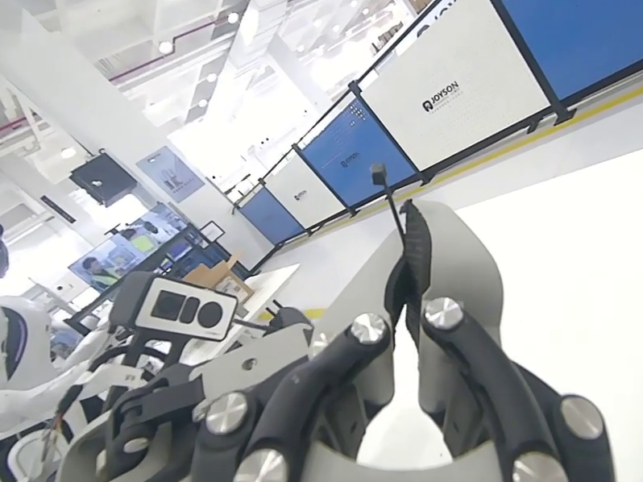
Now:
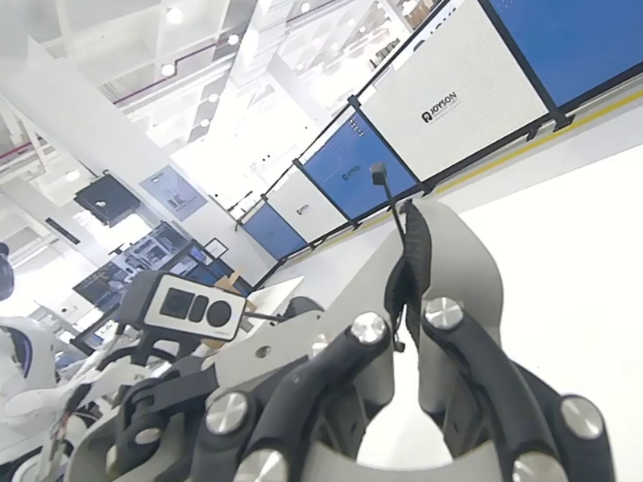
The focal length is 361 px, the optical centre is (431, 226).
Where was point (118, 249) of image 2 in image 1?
[113, 229]
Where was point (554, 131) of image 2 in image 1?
[555, 125]
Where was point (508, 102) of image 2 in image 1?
[510, 94]
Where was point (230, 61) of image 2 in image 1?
[229, 40]
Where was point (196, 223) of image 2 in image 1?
[192, 205]
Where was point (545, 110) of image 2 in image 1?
[546, 103]
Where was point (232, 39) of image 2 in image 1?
[232, 18]
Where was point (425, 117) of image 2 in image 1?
[426, 106]
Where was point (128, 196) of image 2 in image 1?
[124, 176]
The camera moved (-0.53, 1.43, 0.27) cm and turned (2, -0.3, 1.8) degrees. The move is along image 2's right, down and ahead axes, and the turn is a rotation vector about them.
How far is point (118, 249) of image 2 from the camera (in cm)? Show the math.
Match in image 1: (113, 229)
Lens distortion: small
With the camera's turn undone = (113, 229) rotated by (-2, 0.3, -1.8) degrees = (116, 251)
Shift in x = 116 − 118 = -2 px, too small to triangulate
Depth by eye ≈ 362.2 cm
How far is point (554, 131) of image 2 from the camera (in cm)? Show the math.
Match in image 1: (555, 125)
Lens distortion: small
With the camera's turn undone = (555, 125) rotated by (-2, 0.3, -1.8) degrees = (553, 134)
Shift in y = 134 − 131 = 3 px, too small to triangulate
Depth by eye ≈ 246.5 cm
